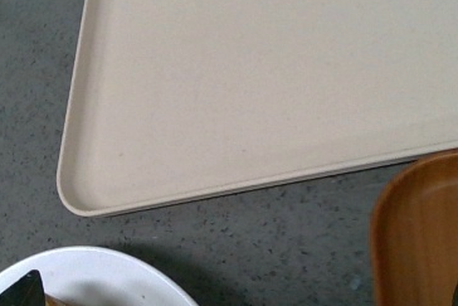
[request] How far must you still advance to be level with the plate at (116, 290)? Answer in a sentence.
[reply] It's 10.1 centimeters.
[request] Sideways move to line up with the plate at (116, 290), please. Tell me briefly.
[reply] Maybe 4.6 centimeters to the left.
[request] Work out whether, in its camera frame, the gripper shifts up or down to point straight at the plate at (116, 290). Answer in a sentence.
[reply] Shift down.
